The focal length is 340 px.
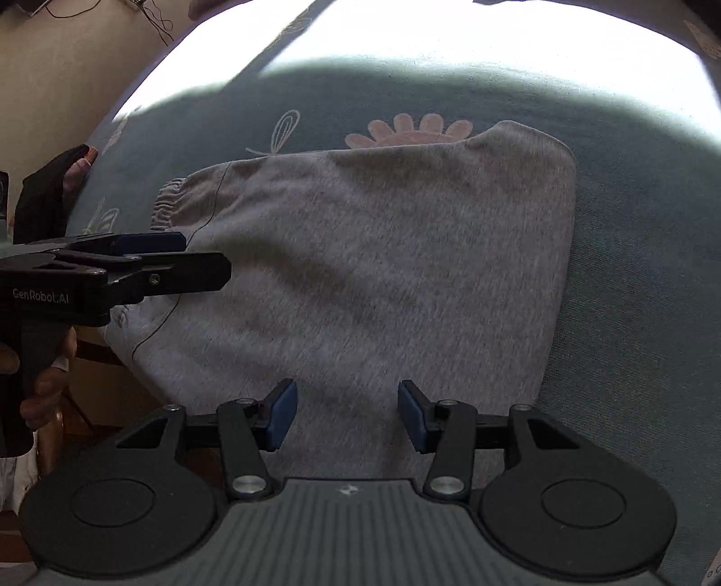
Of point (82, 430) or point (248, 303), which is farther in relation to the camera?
point (82, 430)

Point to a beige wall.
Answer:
(59, 86)

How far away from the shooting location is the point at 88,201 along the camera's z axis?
1.715ft

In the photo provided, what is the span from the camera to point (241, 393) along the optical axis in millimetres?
205

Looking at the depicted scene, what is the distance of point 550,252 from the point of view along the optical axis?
172 mm

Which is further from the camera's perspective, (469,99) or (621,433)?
(469,99)

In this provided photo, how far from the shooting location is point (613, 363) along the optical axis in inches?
6.01

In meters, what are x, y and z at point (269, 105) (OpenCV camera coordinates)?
(-0.098, -0.243, 0.338)

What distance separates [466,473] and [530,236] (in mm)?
166

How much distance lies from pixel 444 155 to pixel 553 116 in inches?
4.72

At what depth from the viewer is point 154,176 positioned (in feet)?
1.325

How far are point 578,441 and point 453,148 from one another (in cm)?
20.5

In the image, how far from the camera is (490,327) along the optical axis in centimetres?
17.6

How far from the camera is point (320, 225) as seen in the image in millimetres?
219

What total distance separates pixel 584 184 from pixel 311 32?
0.443m

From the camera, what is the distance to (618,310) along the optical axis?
158 millimetres

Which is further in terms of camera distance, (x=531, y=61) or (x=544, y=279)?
(x=531, y=61)

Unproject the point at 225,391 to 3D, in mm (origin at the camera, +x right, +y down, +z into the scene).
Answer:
(-83, 55, 208)
